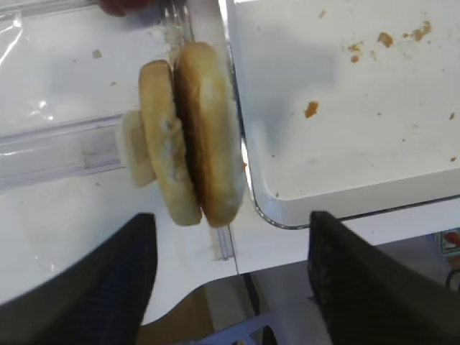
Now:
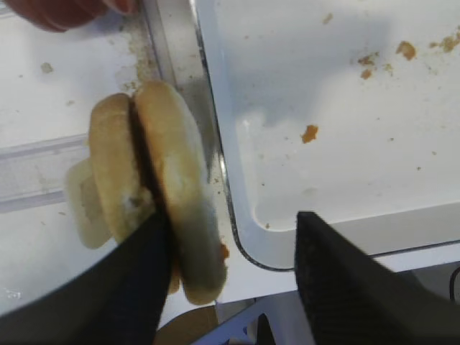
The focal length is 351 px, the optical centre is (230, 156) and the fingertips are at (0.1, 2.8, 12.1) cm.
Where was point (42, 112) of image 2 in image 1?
[89, 91]
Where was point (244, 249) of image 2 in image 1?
[259, 207]
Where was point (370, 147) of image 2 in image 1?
[361, 121]
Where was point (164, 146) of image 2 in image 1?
[201, 72]
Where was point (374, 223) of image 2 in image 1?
[370, 191]
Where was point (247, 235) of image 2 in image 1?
[261, 200]
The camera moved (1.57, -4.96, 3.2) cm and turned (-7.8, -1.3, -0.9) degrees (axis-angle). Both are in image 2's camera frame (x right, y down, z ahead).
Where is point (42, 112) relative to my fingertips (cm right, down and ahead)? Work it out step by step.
Match in image 1: (89, 91)
Lens distortion: small
Corrected for the turn = (89, 91) rotated by (7.8, 1.3, 0.9) degrees = (95, 39)
Disparity in y = 39 − 112 = -73 px
Pixels from centre = 39 − 156 = -117 px
Depth = (focal length × move down − pixels from centre × move ahead) / disparity = (351 × (-4.96) − (-117) × 3.2) / (-73) = (-1740.96 − (-374.4)) / (-73) = -1366.56 / (-73) = 18.7 cm
Right of the camera = (x − centre x) × depth / focal length = (42 − 230) × 18.7 / 351 = -10.0 cm
Down from the camera = (y − centre y) × depth / focal length = (112 − 156) × 18.7 / 351 = -2.3 cm
From the fingertips = (right, down, depth) − fingertips = (-10.0, -2.3, 18.7) − (0.1, 2.8, 12.1) = (-10.1, -5.1, 6.6) cm
Would closing now pinch that exact spot? no
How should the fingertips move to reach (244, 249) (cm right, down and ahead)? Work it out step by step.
Match in image 1: (259, 207)
Lens distortion: small
Corrected for the turn = (259, 207) rotated by (7.8, 1.3, 0.9) degrees = (266, 159)
Disparity in y = 159 − 249 = -90 px
Pixels from centre = 159 − 156 = 3 px
Depth = (focal length × move down − pixels from centre × move ahead) / disparity = (351 × (-4.96) − 3 × 3.2) / (-90) = (-1740.96 − 9.6) / (-90) = -1750.56 / (-90) = 19.5 cm
Right of the camera = (x − centre x) × depth / focal length = (244 − 230) × 19.5 / 351 = 0.8 cm
Down from the camera = (y − centre y) × depth / focal length = (249 − 156) × 19.5 / 351 = 5.2 cm
From the fingertips = (right, down, depth) − fingertips = (0.8, 5.2, 19.5) − (0.1, 2.8, 12.1) = (0.7, 2.4, 7.4) cm
Would closing now pinch that exact spot? no
